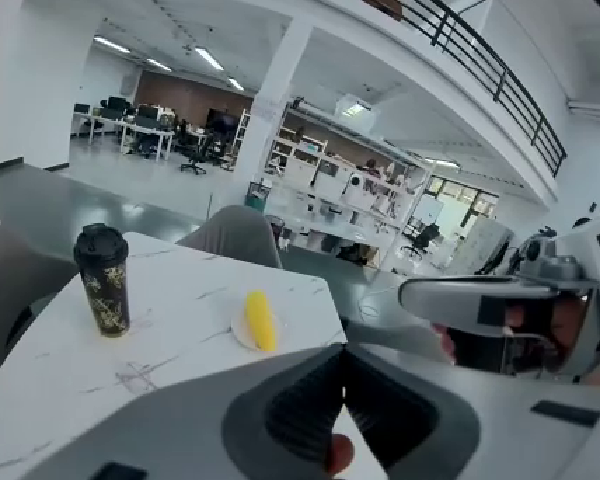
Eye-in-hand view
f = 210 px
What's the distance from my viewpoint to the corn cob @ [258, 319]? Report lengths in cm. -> 44.6 cm
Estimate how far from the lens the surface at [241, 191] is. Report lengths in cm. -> 220.9 cm
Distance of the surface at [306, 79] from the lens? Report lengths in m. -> 3.522 m
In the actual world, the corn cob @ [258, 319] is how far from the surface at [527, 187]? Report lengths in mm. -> 4463 mm
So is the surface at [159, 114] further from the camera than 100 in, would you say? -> Yes
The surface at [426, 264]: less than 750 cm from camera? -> Yes
